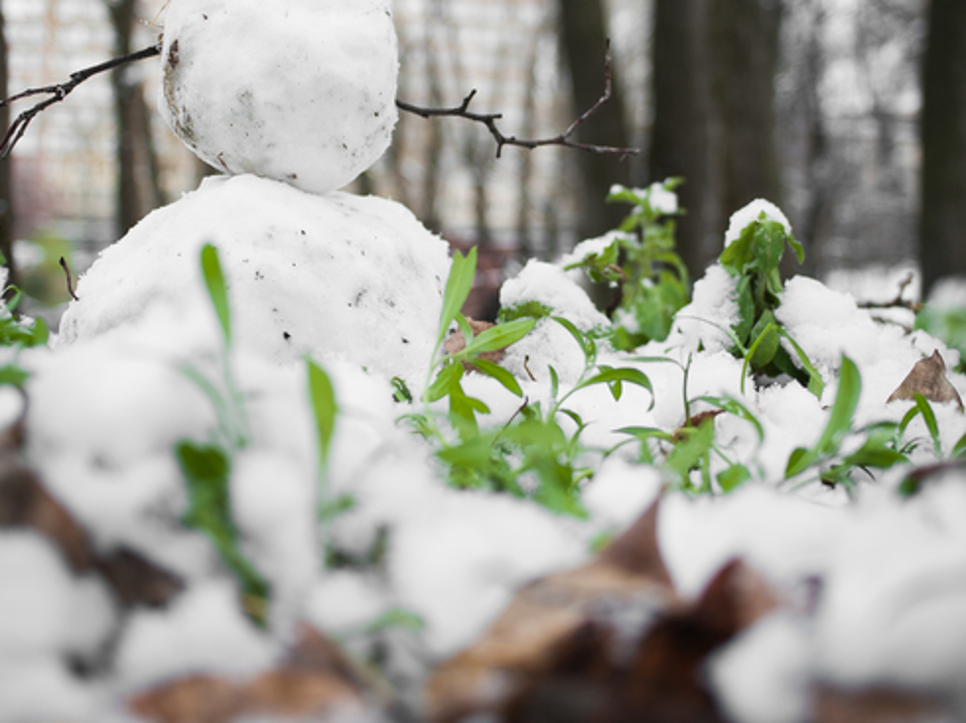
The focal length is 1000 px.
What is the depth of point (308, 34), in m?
0.63
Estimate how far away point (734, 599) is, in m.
0.29
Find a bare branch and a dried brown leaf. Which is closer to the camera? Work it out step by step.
Bare branch: at (529, 140), depth ≈ 74.8 cm
Dried brown leaf: at (554, 621), depth ≈ 29.0 cm
Depths: 29.0 < 74.8
Closer to the camera: dried brown leaf
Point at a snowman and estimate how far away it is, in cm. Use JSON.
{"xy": [284, 119], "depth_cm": 63.3}
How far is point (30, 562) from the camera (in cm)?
28.7
